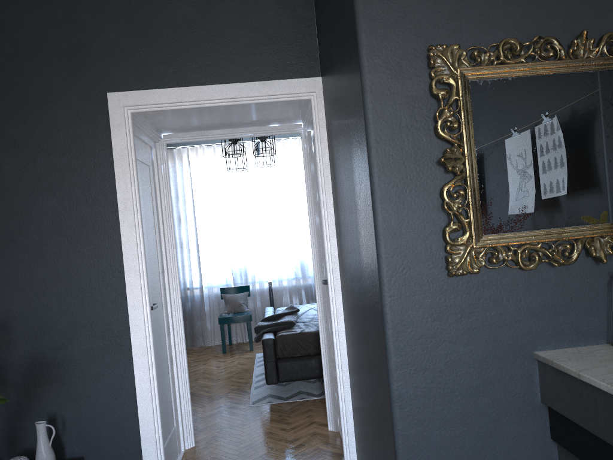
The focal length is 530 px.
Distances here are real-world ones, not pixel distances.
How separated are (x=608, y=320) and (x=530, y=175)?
57cm

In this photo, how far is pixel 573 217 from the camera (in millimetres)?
1797

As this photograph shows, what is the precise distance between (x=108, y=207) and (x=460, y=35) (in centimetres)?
195

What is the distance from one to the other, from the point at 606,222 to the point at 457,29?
83 centimetres

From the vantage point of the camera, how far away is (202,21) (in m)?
2.86

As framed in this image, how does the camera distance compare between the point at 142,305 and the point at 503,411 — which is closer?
the point at 503,411

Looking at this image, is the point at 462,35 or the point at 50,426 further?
the point at 50,426

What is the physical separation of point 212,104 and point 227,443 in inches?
93.6

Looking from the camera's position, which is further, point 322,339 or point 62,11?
point 322,339

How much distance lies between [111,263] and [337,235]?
122 cm

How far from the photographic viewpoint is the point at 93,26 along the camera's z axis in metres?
2.82

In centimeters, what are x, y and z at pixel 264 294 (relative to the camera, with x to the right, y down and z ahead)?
(-59, 79, 740)

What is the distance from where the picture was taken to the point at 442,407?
1.79 m

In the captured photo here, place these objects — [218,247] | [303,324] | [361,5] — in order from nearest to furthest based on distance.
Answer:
[361,5] → [303,324] → [218,247]

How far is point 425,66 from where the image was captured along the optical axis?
178 centimetres

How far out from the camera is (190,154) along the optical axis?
7354mm

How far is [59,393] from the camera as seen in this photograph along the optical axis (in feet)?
9.25

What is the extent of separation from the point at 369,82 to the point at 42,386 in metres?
2.32

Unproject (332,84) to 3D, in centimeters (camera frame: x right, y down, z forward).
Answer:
(12, -72, 247)

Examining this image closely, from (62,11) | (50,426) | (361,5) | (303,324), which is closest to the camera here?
(361,5)

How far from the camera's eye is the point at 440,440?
179 cm

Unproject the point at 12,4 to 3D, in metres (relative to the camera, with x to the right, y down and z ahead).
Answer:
(-1.55, -1.23, 2.79)

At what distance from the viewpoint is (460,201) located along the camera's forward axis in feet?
5.76
